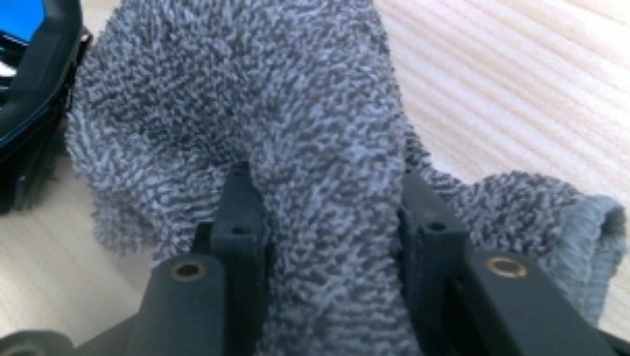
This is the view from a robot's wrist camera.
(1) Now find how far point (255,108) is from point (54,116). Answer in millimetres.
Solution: 46
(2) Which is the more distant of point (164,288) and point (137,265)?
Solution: point (137,265)
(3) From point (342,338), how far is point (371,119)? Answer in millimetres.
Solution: 37
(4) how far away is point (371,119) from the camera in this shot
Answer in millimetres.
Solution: 81
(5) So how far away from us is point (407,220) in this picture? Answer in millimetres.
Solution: 75
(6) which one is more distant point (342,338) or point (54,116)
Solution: point (54,116)
